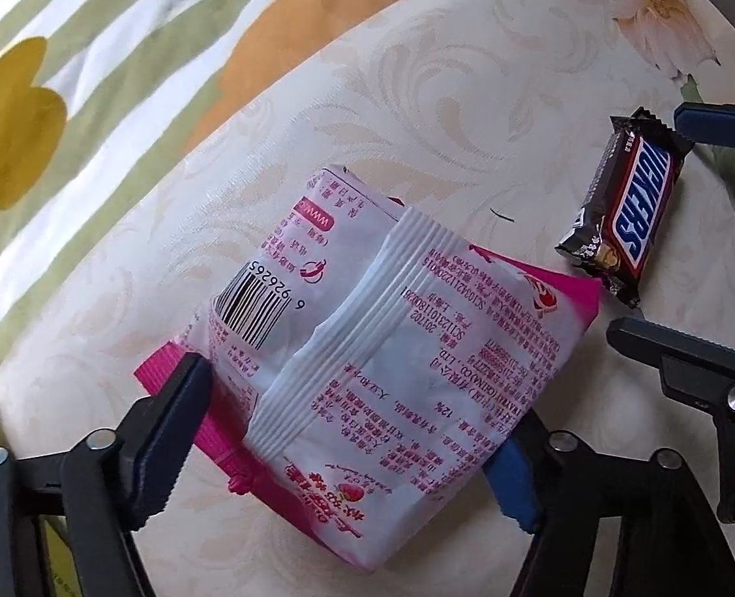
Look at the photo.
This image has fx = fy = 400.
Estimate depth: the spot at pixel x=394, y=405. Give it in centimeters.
Roughly 8.6 centimeters from the viewpoint.
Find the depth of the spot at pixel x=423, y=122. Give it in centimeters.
Depth: 12.3 centimeters.
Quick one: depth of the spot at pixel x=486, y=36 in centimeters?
The camera is 12.4 centimeters from the spot at pixel x=486, y=36.
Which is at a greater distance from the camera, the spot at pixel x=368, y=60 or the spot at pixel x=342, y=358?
The spot at pixel x=368, y=60 is further away.
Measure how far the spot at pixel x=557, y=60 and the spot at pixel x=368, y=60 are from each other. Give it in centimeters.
Approximately 7.6 centimeters.
